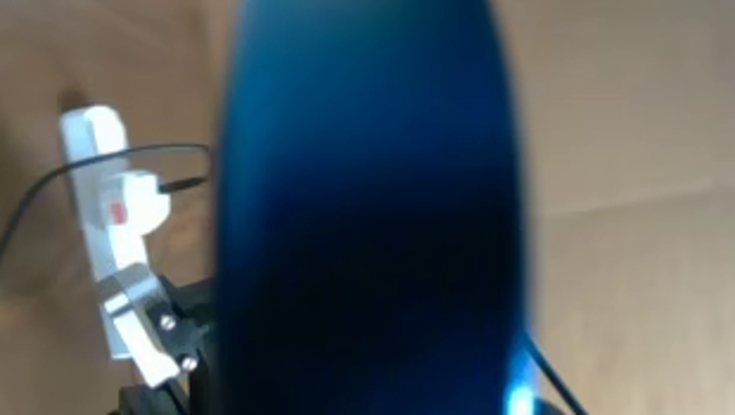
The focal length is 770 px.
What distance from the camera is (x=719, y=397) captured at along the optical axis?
0.95 meters

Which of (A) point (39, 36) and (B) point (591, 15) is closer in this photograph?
(A) point (39, 36)

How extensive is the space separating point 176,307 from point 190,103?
66.3 cm

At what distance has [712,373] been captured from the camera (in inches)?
37.22

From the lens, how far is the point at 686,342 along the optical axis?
94.7cm

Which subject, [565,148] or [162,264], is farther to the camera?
[565,148]

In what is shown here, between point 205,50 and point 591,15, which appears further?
point 205,50

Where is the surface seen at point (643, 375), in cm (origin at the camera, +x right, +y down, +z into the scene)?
(33.5, 20.5, 95.7)

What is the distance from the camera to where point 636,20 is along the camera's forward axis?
922 millimetres

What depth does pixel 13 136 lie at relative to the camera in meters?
0.53

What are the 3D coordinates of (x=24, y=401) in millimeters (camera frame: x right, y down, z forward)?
(-225, 127, 493)

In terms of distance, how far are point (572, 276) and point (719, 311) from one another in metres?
0.17

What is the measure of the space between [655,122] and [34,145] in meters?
0.70

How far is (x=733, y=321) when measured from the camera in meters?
0.94

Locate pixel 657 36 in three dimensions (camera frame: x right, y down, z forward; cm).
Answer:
(34.0, -20.1, 92.0)

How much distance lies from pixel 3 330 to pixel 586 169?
27.25 inches

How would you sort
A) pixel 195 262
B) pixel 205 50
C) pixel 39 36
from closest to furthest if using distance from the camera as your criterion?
pixel 39 36, pixel 195 262, pixel 205 50

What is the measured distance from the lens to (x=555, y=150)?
952mm

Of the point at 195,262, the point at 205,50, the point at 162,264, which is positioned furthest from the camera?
the point at 205,50

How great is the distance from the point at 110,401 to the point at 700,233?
2.276 feet

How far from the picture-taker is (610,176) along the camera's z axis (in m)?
0.94

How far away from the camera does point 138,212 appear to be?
23.24 inches
